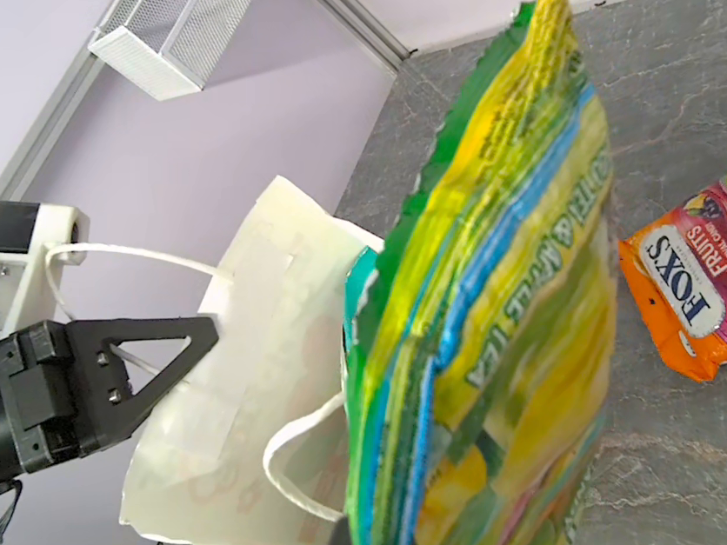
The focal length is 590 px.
(1) Is the green packet at (499,346) nearer to the point the photo was taken from than the point at (227,193)?
A) Yes
B) No
Solution: A
(2) the depth at the point at (29,246)?
A) 7.9 inches
B) 23.4 inches
C) 40.2 inches
D) 13.6 inches
Solution: D
(3) Next, the distance between the green packet at (499,346) and the point at (227,193).
A) 30.9 inches
B) 60.4 inches
Solution: A
